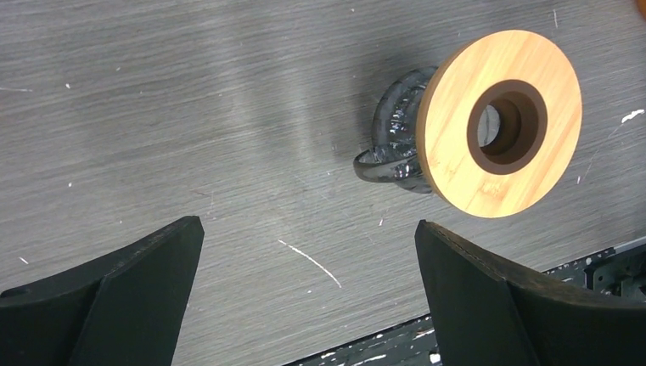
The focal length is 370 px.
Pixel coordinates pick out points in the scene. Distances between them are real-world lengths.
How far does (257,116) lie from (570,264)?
15.39 inches

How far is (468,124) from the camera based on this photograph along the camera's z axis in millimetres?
229

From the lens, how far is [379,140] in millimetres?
302

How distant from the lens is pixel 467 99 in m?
0.225

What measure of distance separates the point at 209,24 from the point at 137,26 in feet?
0.168

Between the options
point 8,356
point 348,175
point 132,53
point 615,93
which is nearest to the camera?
point 8,356

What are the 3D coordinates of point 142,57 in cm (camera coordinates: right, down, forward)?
(-13.4, -9.3, 26.7)

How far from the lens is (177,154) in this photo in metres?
0.287

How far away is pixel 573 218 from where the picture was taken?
414 millimetres

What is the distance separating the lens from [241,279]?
32.3 centimetres

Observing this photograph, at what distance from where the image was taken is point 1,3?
238 millimetres

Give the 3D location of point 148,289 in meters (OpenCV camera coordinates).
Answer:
(-0.049, 0.030, 0.101)

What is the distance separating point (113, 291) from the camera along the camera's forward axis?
3.25 inches

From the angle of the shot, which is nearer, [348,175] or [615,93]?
[348,175]

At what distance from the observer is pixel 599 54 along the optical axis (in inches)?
14.86

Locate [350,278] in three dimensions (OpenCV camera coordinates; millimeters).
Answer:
(26, 92, 353)

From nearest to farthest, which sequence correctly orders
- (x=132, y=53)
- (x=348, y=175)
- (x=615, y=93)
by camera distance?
1. (x=132, y=53)
2. (x=348, y=175)
3. (x=615, y=93)

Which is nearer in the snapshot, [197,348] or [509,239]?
[197,348]

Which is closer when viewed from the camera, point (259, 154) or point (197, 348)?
point (259, 154)

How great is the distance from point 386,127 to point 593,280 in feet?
1.097

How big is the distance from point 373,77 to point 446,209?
0.149 m

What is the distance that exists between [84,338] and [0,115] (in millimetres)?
265

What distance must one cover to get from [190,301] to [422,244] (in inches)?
9.61
